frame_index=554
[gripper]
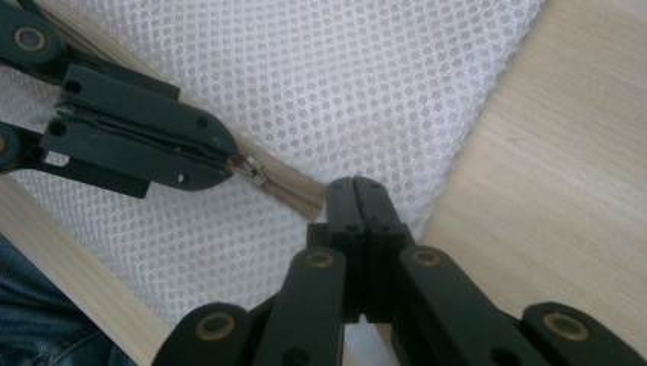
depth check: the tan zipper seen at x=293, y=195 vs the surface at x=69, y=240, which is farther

The surface at x=69, y=240 is deeper.

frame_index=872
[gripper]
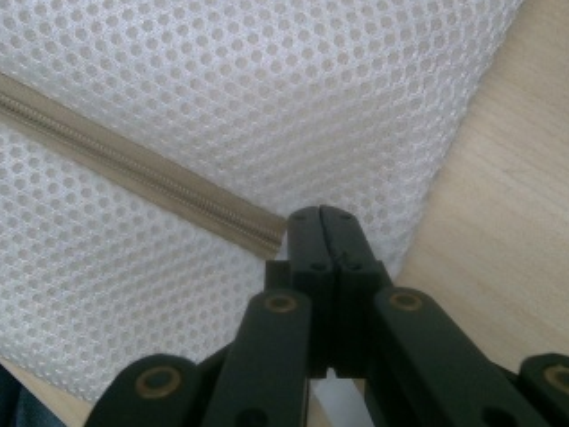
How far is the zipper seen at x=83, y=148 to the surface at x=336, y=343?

~9.3 cm

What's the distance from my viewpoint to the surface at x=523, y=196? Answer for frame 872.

The depth is 10.0 cm.

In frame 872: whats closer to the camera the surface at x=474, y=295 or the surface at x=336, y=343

The surface at x=336, y=343 is closer.

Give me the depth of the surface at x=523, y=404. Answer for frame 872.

4.5 cm or so.

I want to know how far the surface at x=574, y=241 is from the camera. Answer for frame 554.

9.6 cm or so.

